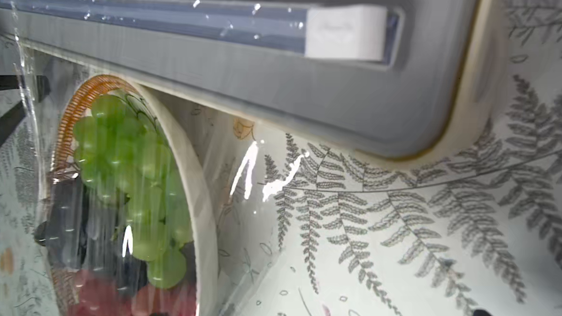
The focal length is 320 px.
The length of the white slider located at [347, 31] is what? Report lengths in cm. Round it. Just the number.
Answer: 2
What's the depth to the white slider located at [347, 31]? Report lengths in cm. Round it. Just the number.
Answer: 8
